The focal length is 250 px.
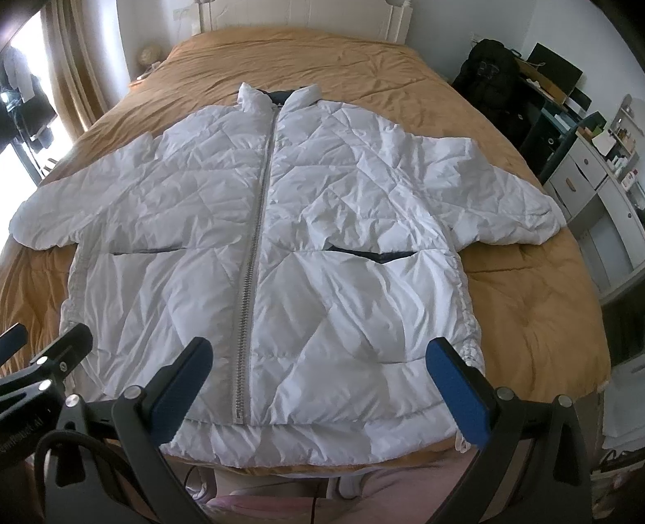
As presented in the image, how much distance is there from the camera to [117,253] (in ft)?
0.892

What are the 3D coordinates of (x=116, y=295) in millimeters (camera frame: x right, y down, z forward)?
(-257, 40, 235)

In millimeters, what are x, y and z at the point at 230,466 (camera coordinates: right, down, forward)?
(-89, 200, 175)

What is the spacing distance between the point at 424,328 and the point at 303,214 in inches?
8.39

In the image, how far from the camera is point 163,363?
0.205 m

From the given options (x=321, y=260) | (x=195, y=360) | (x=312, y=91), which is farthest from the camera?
(x=312, y=91)

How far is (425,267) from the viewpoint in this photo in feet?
0.944

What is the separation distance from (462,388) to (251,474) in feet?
0.822

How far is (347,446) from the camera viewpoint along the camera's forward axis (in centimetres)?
19.7

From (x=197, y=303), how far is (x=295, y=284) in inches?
4.33

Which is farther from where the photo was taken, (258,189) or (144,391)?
(258,189)

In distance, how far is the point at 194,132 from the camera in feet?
1.424

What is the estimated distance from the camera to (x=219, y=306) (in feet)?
0.790

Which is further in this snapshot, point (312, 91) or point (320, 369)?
point (312, 91)

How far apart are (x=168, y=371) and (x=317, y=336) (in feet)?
0.593

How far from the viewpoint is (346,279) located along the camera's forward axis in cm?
28.5

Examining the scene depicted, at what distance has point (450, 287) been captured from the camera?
26.1 cm
